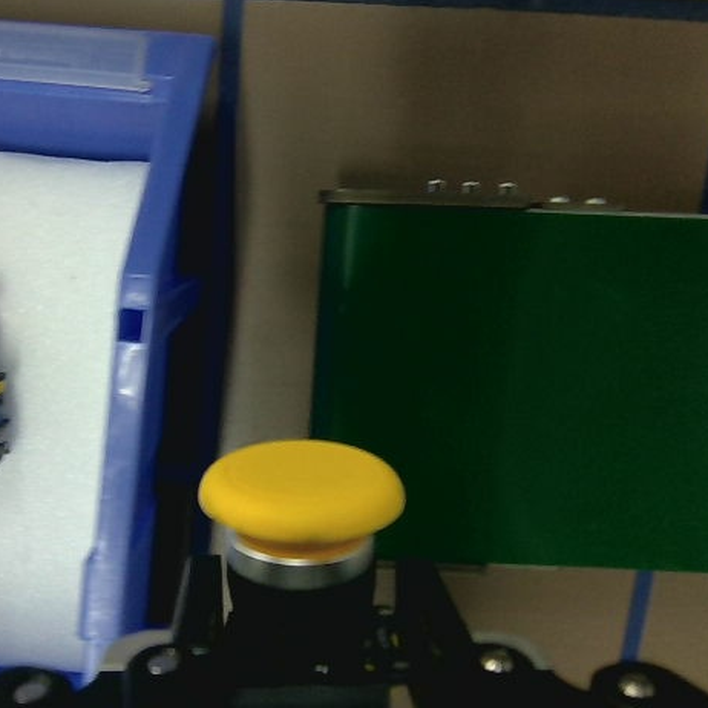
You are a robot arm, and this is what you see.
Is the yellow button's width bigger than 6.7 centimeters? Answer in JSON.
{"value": false}
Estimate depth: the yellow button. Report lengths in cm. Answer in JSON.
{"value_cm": 13.8}
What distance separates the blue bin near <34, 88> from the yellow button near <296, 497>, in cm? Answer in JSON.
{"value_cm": 21.8}
